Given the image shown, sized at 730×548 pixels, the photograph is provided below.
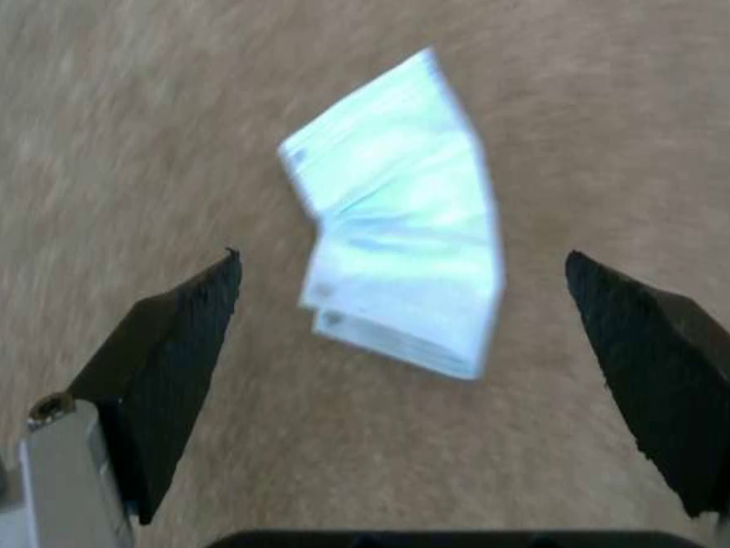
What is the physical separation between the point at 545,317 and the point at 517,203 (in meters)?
0.054

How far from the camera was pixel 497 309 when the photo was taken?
0.234m

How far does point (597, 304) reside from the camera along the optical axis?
0.108 m

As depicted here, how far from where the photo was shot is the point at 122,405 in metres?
0.072

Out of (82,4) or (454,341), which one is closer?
(454,341)

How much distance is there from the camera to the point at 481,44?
258 millimetres

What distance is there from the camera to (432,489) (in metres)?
0.224

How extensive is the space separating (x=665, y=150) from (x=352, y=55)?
0.658ft

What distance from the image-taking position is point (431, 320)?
8.94 inches

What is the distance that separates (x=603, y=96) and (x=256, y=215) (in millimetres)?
226

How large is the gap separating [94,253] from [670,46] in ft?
1.261

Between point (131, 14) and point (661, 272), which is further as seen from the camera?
point (131, 14)

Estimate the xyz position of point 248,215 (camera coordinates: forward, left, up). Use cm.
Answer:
(25.8, 7.5, 2.8)

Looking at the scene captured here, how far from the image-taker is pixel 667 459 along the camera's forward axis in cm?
8.5

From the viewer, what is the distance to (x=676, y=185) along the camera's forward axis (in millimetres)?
233

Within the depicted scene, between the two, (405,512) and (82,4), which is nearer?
(405,512)

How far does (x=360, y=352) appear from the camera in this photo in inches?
9.40

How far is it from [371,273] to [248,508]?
0.124 metres

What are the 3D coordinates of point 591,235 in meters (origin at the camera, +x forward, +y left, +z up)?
(0.234, -0.135, 0.017)

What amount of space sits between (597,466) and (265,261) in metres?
0.211

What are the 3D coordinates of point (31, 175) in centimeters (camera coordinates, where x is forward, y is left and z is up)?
(27.9, 23.1, 5.1)
